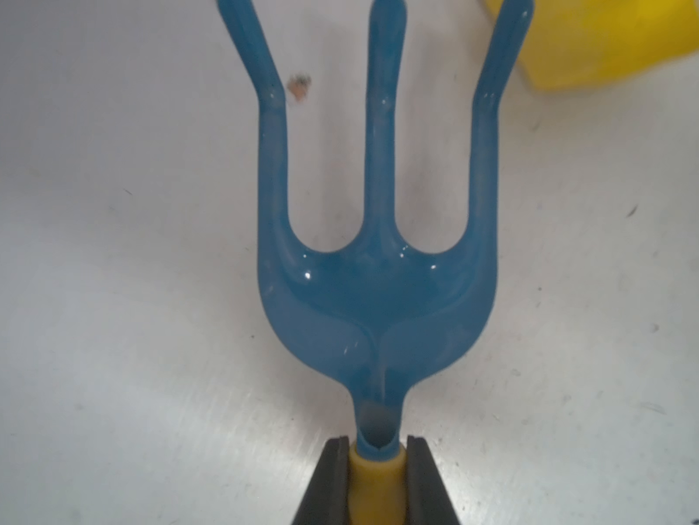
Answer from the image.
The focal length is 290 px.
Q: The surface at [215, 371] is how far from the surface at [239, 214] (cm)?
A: 6.2 cm
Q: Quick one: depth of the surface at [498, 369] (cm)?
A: 12.1 cm
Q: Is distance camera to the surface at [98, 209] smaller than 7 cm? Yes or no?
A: no
